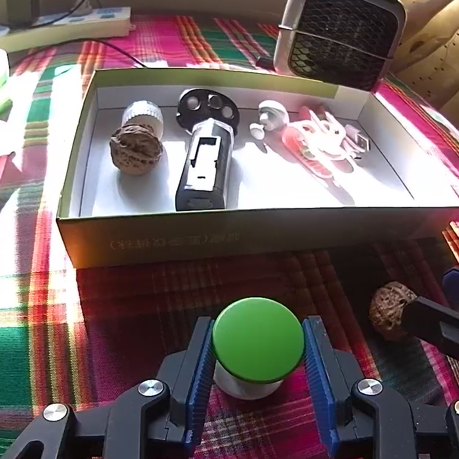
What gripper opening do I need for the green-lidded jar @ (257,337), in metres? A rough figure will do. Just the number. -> 0.03
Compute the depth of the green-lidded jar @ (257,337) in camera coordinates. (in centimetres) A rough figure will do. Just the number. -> 10
